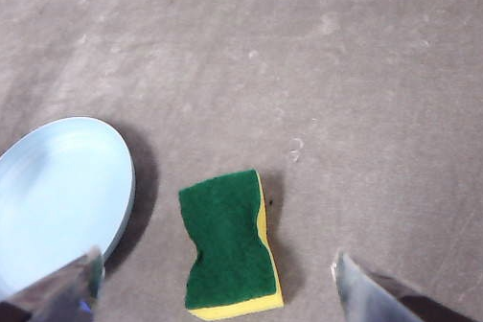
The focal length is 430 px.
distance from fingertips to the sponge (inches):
6.9
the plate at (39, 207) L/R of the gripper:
left
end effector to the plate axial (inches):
11.0
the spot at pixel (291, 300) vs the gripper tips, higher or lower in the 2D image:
lower
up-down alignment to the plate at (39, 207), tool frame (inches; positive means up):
-4.4
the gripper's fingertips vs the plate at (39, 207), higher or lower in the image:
lower
